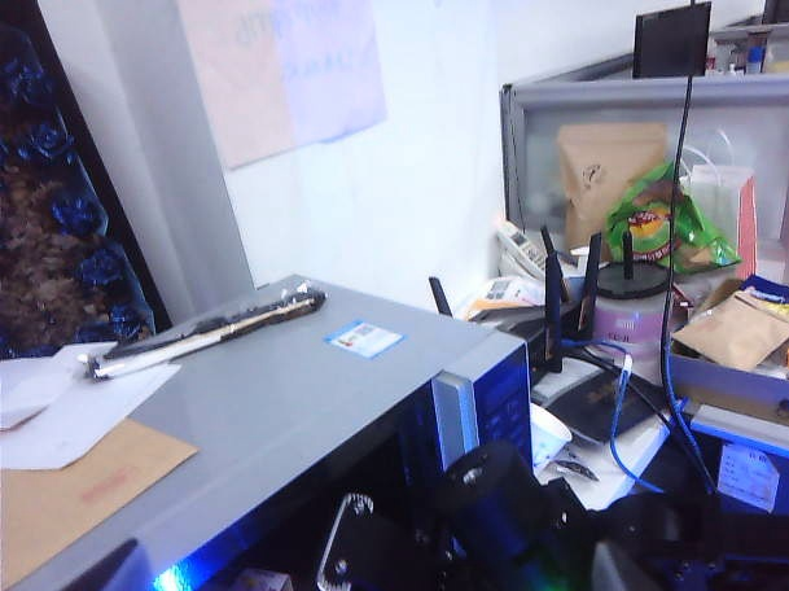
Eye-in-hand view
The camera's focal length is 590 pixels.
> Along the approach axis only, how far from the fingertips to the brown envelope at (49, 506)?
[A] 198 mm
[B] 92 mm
[A]
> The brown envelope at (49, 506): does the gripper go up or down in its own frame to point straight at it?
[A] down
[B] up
[A]
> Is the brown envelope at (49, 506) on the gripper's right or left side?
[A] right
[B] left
[B]
